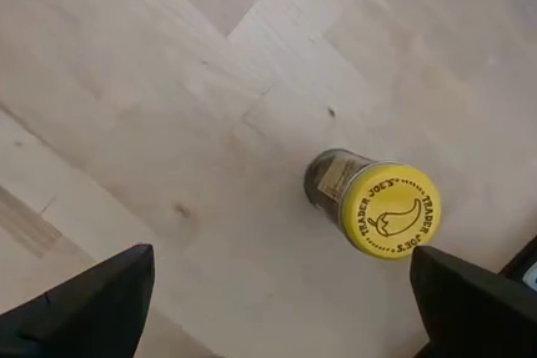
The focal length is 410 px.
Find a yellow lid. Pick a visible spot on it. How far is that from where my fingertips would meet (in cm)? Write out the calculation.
Where the fingertips would meet: pixel (282, 258), depth ≈ 10.9 cm
Yellow lid: pixel (374, 203), depth ≈ 19.8 cm
Ahead = object depth - fingertip depth = 19.8 - 10.9 = 8.9 cm
Right of the fingertips ≈ 5.3 cm
Down from the fingertips ≈ -1.1 cm
Total distance = sqrt(ahead^2 + right^2 + down^2) = sqrt(8.9^2 + 5.3^2 + (-1.1)^2) = 10.4 cm
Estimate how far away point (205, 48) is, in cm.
28.2
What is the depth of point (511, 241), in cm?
31.9
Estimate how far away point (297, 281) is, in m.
0.315
